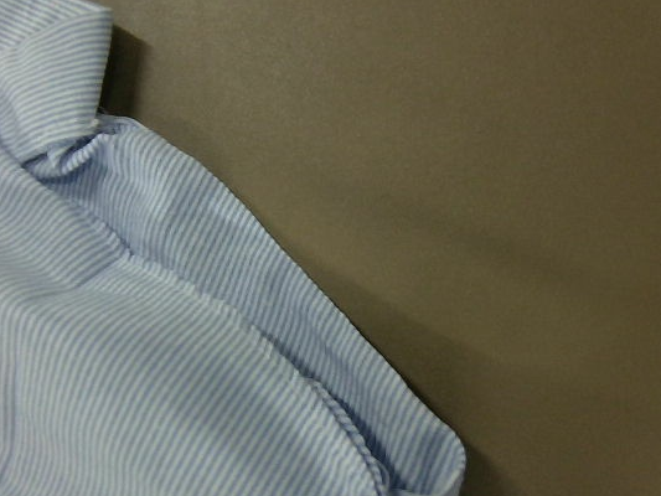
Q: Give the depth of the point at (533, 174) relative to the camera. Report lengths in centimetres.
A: From the lens, the point at (533, 174) is about 17.5 centimetres away.
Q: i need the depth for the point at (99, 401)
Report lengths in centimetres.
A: The camera sees the point at (99, 401) at a depth of 17.1 centimetres.
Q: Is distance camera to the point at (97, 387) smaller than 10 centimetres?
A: no
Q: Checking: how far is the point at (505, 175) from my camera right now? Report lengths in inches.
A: Along the camera's viewing axis, the point at (505, 175) is 7.0 inches out.
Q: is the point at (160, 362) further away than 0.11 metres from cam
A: yes
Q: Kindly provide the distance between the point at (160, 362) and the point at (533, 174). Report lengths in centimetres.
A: Measured point to point, the point at (160, 362) and the point at (533, 174) are 12.6 centimetres apart.
